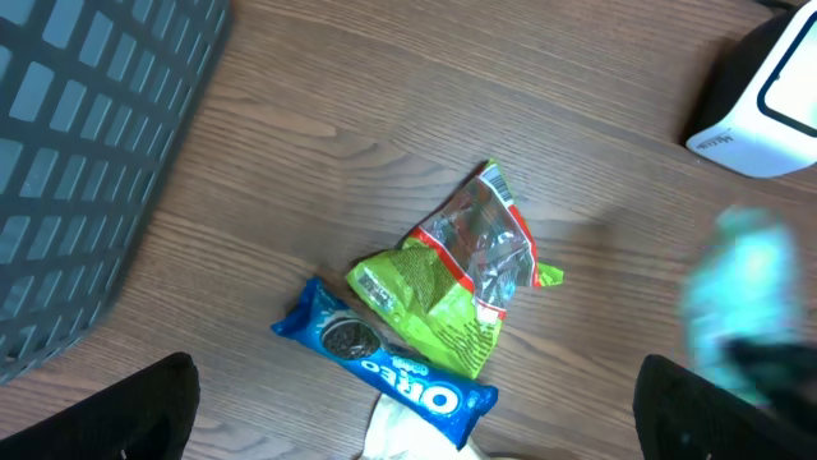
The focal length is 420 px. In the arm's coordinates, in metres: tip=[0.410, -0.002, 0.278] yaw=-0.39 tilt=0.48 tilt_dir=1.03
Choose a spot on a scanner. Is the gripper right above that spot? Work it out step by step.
Scanner: pixel (772, 115)
Where the gripper would land: (384, 277)
Error right in the image ≈ 0.311 m
Error up in the image ≈ 0.134 m
Image right, in the arm's axes = (cos(yaw), sin(yaw)) = (cos(-0.39), sin(-0.39)) = (0.925, -0.380)
Image up, in the arm's axes = (-sin(yaw), cos(yaw)) = (0.380, 0.925)
Move = error right × image right + error up × image up = 0.311 × (0.925, -0.380) + 0.134 × (0.380, 0.925) = (0.339, 0.006) m
Target = tip + move = (0.410, -0.002) + (0.339, 0.006) = (0.749, 0.004) m
Length of the move = √(0.339² + 0.006²) = 0.339 m
Lined up (within 0.02 m)? 0.339 ≥ 0.02, so no
